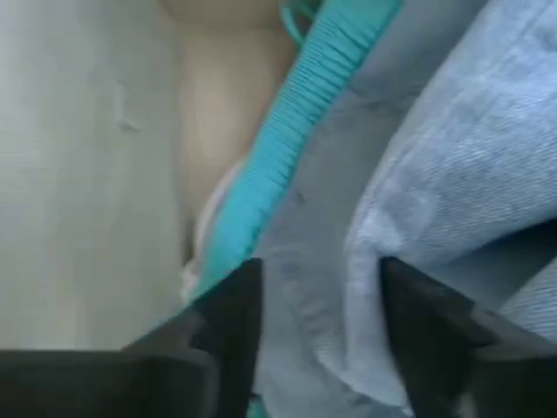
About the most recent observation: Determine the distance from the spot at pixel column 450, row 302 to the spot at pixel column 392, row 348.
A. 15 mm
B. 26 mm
B.
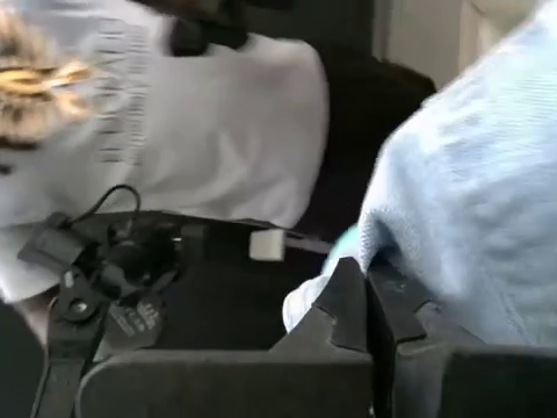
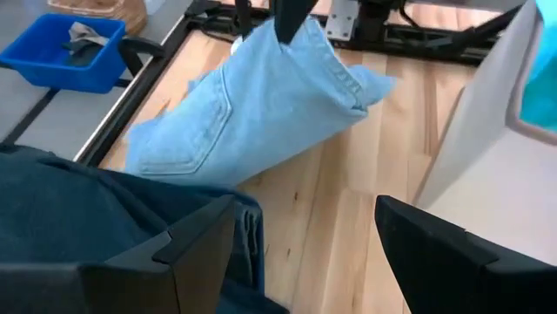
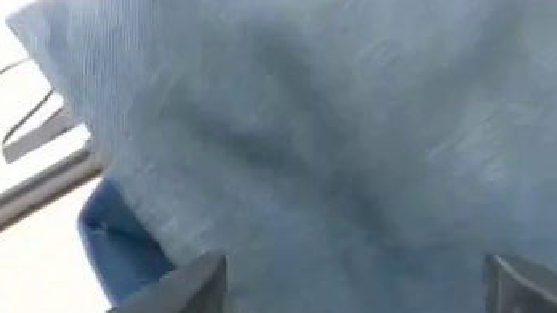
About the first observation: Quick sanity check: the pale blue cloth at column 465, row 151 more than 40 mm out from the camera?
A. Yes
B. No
A.
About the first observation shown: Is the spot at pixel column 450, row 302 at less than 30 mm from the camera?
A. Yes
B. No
B.
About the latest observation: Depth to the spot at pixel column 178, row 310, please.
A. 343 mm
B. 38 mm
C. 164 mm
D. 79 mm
D.
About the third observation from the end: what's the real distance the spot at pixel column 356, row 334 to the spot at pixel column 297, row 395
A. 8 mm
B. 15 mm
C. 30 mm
C.
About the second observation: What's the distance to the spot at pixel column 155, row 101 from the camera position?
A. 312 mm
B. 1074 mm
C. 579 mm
C.
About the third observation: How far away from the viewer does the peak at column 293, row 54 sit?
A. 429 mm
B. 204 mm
B.
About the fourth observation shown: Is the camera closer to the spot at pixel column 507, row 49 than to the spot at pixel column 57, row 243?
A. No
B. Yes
B.
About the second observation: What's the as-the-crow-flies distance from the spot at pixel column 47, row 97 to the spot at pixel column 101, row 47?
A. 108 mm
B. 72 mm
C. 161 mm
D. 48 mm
A.
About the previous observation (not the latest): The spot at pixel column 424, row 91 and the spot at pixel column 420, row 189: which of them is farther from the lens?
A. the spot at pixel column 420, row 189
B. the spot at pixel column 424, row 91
B.
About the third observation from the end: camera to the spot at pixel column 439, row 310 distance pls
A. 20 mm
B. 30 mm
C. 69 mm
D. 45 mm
C.
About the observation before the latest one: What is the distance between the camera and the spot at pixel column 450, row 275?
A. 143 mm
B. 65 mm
B.
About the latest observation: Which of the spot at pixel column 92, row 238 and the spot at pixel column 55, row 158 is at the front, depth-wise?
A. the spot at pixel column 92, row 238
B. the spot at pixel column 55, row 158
A.
